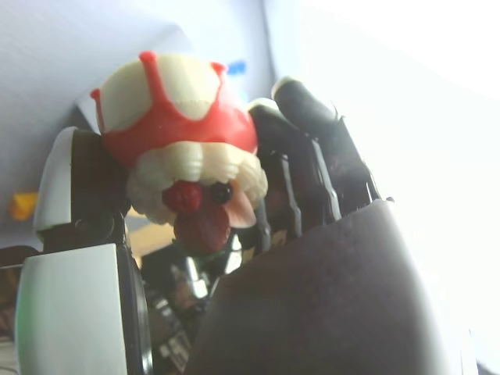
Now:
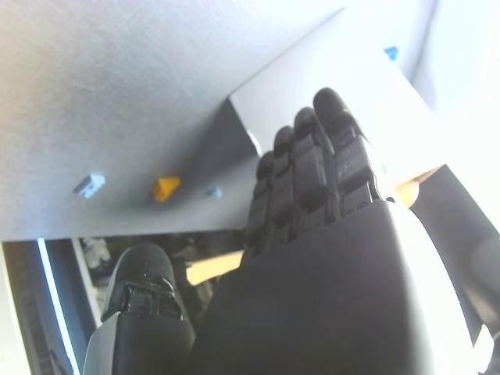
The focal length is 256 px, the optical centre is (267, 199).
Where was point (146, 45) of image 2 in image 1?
out of view
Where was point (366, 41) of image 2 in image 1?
[194, 51]
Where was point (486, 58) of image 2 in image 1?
[308, 69]
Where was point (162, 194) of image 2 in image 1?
[20, 212]
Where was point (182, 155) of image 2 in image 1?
[38, 167]
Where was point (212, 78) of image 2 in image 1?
[50, 84]
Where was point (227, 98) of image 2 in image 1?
[74, 102]
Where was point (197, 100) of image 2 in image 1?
[38, 106]
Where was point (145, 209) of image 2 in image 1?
[7, 235]
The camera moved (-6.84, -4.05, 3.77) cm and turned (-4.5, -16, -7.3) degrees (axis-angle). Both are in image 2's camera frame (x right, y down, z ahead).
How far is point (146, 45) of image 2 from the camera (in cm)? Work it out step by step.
In image 1: out of view, so can't triangulate
Depth ≈ 19.0 cm
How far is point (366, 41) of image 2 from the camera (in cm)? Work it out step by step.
In image 1: (194, 51)
Lens distortion: small
With the camera's turn undone = (194, 51) rotated by (4.5, 16, 7.3) degrees = (286, 24)
Parallax in x = 286 − 366 = -80 px
Pixels from centre = 286 − 267 = 19 px
Depth = (focal length × move right − pixels from centre × move ahead) / parallax = (256 × (-6.84) − 19 × 3.77) / (-80) = (-1751.04 − 71.63) / (-80) = -1822.67 / (-80) = 22.8 cm
